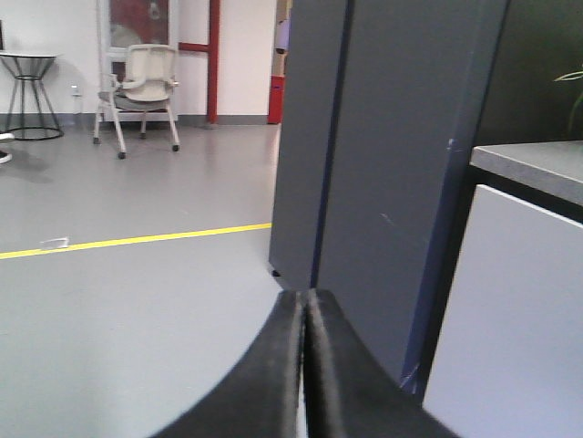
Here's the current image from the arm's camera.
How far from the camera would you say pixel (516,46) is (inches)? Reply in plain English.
About 38.9 in from the camera.

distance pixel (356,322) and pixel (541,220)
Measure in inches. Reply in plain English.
About 29.1 in.

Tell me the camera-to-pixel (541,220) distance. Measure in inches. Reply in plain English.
It's roughly 32.5 in from the lens.

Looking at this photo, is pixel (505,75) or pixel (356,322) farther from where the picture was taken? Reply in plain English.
It would be pixel (356,322).

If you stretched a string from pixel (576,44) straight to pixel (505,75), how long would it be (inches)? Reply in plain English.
Looks like 8.8 in.

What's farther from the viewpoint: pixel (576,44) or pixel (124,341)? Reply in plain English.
Pixel (124,341) is more distant.

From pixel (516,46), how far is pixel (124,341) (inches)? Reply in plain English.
Approximately 56.1 in.

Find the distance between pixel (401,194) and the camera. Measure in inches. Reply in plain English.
Approximately 46.8 in.

